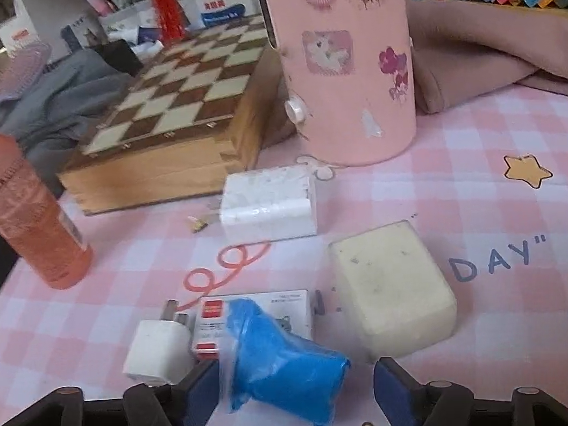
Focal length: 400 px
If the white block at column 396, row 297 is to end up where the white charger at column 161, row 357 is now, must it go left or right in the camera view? left
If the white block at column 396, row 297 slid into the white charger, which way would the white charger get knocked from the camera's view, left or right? left
